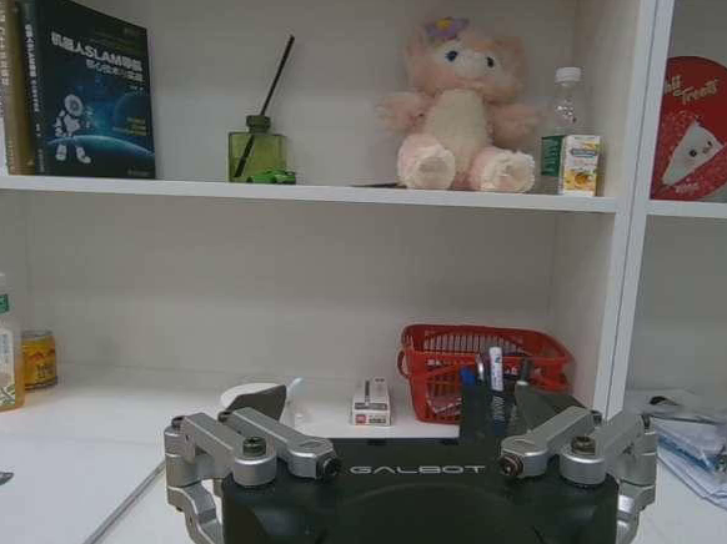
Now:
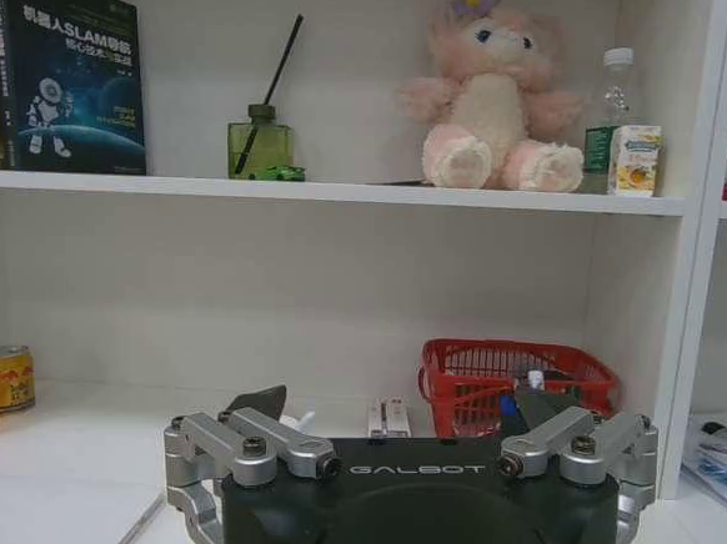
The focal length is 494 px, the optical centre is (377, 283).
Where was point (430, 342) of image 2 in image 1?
[409, 327]
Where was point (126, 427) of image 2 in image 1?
[139, 401]
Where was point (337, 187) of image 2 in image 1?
[322, 189]
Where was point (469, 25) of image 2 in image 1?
[439, 46]
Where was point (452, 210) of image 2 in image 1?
[429, 208]
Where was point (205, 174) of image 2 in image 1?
[208, 177]
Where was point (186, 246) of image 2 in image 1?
[191, 242]
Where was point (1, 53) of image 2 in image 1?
[33, 74]
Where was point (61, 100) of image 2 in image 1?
[83, 113]
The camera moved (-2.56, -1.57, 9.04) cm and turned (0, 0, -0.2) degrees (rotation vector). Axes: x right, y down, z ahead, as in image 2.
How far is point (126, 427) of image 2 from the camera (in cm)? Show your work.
In image 1: (139, 401)
Lens distortion: small
With the camera's turn undone = (139, 401) rotated by (0, 0, 0.2) degrees = (139, 400)
Parallax in y = 400 - 427 = -27 px
Pixels from centre = 400 - 283 = 117 px
Depth = (focal length × move down - pixels from centre × move ahead) / parallax = (494 × (-1.57) - 117 × 9.04) / (-27) = (-775.58 - 1057.68) / (-27) = -1833.26 / (-27) = 67.9 cm
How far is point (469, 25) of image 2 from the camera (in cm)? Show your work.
In image 1: (439, 46)
Lens distortion: small
With the camera's turn undone = (439, 46) rotated by (0, 0, 0.2) degrees = (440, 46)
Parallax in x = 440 - 469 = -29 px
Pixels from centre = 440 - 377 = 63 px
Depth = (focal length × move right - pixels from centre × move ahead) / parallax = (494 × (-2.56) - 63 × 9.04) / (-29) = (-1264.64 - 569.52) / (-29) = -1834.16 / (-29) = 63.2 cm
